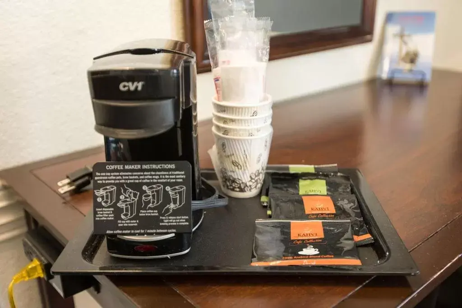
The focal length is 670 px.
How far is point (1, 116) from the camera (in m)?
0.95
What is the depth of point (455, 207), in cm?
87.5
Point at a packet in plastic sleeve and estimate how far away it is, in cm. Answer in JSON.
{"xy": [304, 243], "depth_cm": 74.7}
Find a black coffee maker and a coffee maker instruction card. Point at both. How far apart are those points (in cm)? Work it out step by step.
Black coffee maker: pixel (149, 122), depth: about 68.6 cm
Coffee maker instruction card: pixel (141, 198), depth: about 73.4 cm
Gap in the image plane: about 8.2 cm
Depth gap = 73.4 - 68.6 = 4.8 cm
Total distance = sqrt(gap in the image plane^2 + depth gap^2) = sqrt(8.2^2 + 4.8^2) = 9.5 cm
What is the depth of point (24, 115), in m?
0.98
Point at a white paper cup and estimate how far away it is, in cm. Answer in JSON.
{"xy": [241, 162], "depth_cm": 85.8}
